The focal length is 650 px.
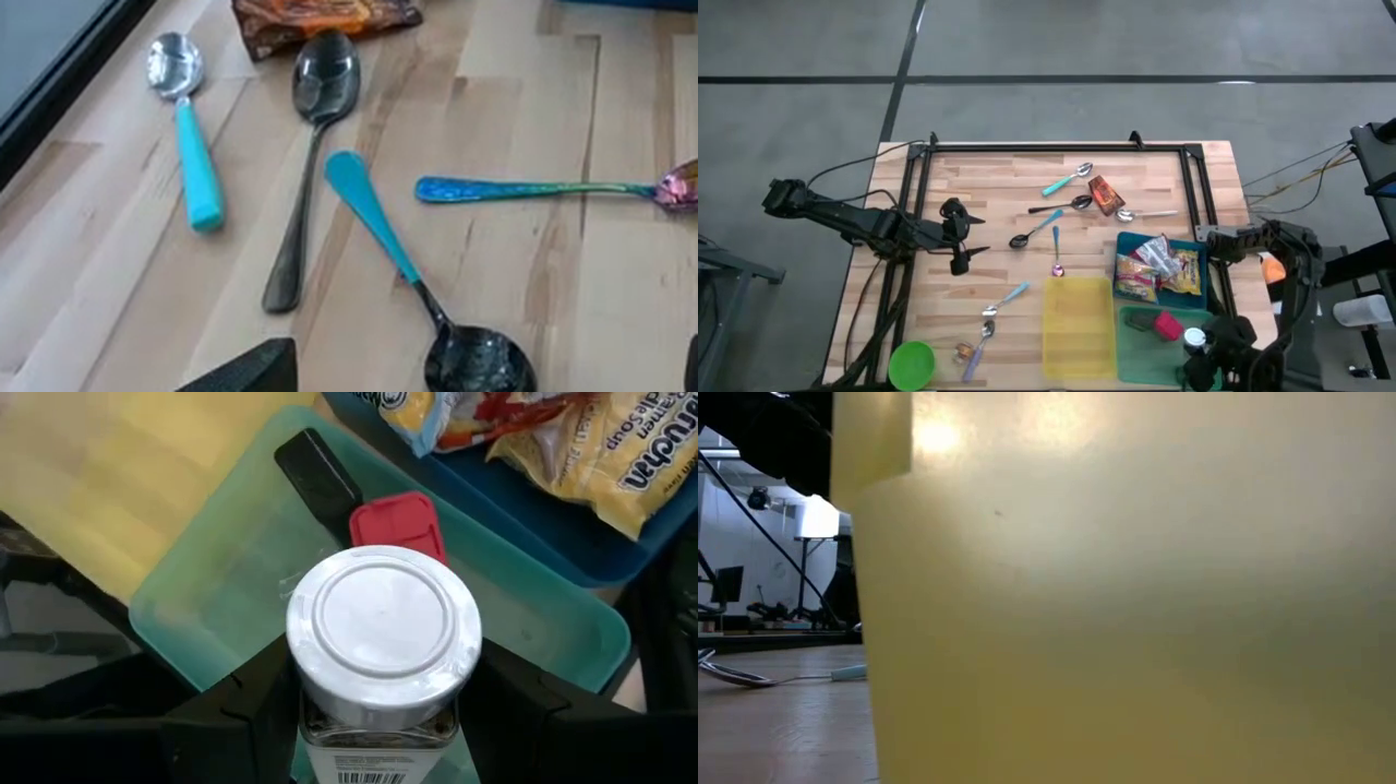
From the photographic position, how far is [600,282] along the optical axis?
0.937ft

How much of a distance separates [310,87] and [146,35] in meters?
0.193

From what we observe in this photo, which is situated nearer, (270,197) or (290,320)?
(290,320)

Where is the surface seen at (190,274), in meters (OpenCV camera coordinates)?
(-0.082, 0.042, 0.353)

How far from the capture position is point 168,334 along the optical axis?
329mm

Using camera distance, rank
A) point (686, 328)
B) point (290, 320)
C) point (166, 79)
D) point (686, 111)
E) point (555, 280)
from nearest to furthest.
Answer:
1. point (686, 328)
2. point (555, 280)
3. point (290, 320)
4. point (686, 111)
5. point (166, 79)

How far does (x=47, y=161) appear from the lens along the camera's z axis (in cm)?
45.1

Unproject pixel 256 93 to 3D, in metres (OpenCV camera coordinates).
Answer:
(-0.059, -0.067, 0.451)

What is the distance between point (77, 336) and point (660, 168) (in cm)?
31.0

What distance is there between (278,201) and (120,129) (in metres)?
0.147

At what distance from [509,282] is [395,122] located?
0.457 feet

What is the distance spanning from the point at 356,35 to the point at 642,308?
0.282 m

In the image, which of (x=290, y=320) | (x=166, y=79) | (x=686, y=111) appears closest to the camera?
(x=290, y=320)

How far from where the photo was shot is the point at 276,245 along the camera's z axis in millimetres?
352

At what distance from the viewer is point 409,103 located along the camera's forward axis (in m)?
0.407

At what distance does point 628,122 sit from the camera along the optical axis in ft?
1.152

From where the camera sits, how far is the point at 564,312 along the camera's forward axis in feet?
0.920

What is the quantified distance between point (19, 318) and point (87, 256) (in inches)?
1.82

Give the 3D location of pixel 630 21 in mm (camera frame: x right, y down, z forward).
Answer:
(183, -114, 413)

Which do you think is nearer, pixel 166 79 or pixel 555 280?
pixel 555 280

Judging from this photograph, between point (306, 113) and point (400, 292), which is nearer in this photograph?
point (400, 292)

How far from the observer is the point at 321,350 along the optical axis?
0.982 feet

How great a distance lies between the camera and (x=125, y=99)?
1.580 ft
